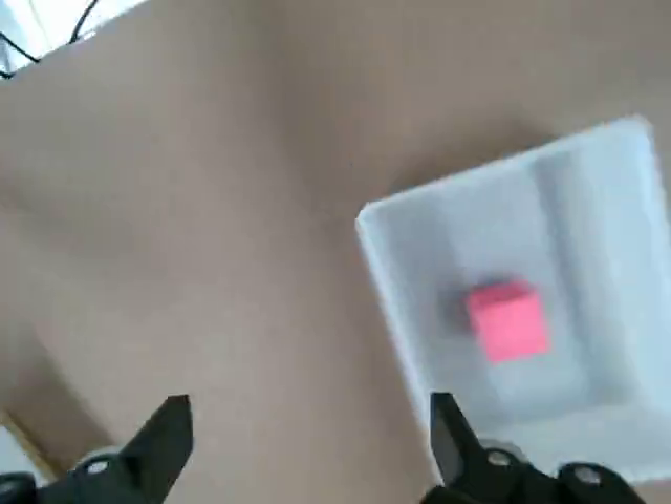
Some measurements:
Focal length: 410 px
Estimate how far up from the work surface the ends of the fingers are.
around 12.7 inches
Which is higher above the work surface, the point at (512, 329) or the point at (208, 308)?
the point at (512, 329)
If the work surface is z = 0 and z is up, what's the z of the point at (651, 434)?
around 2.0 inches
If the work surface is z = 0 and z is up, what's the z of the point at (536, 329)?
around 2.4 inches
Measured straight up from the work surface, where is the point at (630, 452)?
around 2.6 inches
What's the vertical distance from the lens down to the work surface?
around 18.2 inches
